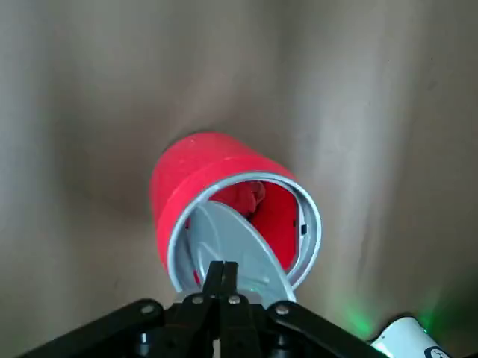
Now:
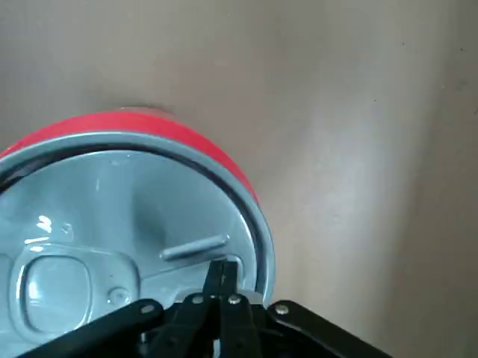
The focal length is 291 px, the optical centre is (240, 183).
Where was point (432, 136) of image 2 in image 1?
[412, 126]
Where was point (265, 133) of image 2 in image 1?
[293, 136]
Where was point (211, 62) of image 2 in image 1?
[255, 91]
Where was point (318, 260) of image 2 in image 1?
[333, 224]
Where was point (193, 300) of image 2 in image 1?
on the gripper
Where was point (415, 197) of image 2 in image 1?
[402, 172]
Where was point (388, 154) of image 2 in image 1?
[380, 142]
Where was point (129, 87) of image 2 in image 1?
[201, 115]
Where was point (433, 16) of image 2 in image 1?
[409, 38]
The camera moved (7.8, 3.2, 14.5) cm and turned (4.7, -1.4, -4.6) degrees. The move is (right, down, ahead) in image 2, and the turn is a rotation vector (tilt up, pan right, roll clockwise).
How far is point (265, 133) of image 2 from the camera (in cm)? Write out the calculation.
Match in image 1: (293, 136)
Lens distortion: small
Corrected for the turn = (293, 136) rotated by (-4.7, 1.4, 4.6) degrees = (302, 165)
Shift in x = 302 - 265 = 37 px
Pixels from centre = 302 - 240 = 62 px
Depth = (focal length × move right - pixels from centre × move ahead) / shift = (291 × 7.8 - 62 × 14.5) / 37 = (2269.8 - 899) / 37 = 1370.8 / 37 = 37.0 cm
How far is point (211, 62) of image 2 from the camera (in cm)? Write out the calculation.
Match in image 1: (255, 91)
Lens distortion: small
Corrected for the turn = (255, 91) rotated by (-4.7, 1.4, 4.6) degrees = (268, 118)
Shift in x = 268 - 211 = 57 px
Pixels from centre = 268 - 240 = 28 px
Depth = (focal length × move right - pixels from centre × move ahead) / shift = (291 × 7.8 - 28 × 14.5) / 57 = (2269.8 - 406) / 57 = 1863.8 / 57 = 32.7 cm
